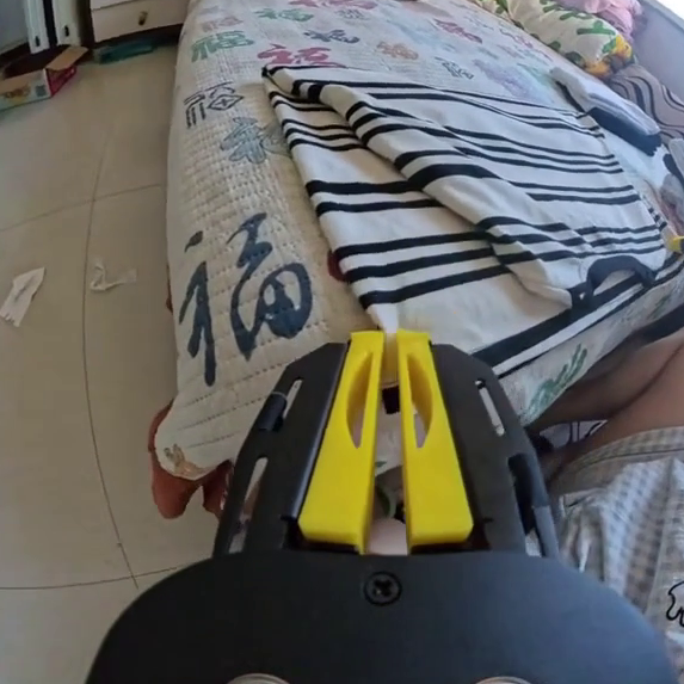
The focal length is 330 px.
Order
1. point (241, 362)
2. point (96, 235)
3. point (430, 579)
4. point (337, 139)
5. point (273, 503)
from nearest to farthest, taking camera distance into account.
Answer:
point (430, 579) < point (273, 503) < point (241, 362) < point (337, 139) < point (96, 235)

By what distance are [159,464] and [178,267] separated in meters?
0.172

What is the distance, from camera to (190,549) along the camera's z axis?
528 mm

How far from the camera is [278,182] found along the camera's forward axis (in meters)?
0.232

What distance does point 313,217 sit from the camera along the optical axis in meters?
0.217

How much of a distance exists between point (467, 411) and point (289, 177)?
0.219m

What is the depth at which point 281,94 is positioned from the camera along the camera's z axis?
273 millimetres

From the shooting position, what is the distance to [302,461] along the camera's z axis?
0.253 ft

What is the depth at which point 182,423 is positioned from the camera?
0.220 m

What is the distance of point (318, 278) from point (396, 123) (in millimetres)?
167

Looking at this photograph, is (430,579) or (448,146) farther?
(448,146)

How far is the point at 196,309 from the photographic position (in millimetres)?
212

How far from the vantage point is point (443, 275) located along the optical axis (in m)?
0.215

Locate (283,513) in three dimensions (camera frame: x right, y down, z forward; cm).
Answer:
(-1.3, 3.7, 6.7)

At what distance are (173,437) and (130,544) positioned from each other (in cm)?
50.3

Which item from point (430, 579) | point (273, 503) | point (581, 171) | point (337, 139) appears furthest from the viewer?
point (581, 171)

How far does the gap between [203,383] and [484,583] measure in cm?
19.3

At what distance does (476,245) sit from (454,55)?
1.748ft

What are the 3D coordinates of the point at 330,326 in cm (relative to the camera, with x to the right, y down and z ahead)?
(-0.7, -0.9, 19.0)

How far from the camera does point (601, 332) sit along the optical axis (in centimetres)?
30.7

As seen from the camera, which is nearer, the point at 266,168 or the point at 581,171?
the point at 266,168

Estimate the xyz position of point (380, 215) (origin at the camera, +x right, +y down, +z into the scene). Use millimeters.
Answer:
(25, -88, 222)

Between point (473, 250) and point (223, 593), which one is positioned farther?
point (473, 250)
